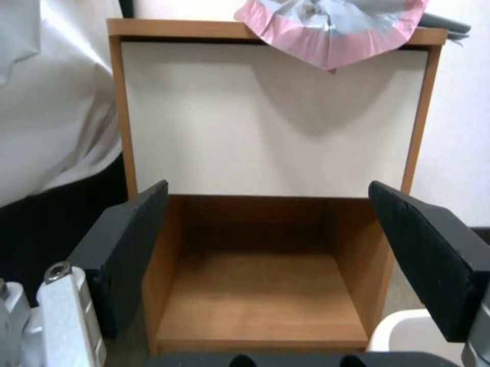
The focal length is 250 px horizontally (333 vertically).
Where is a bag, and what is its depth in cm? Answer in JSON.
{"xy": [332, 31], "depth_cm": 23.0}
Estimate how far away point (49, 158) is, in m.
0.262
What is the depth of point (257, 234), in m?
0.669
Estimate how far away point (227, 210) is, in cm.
70.3
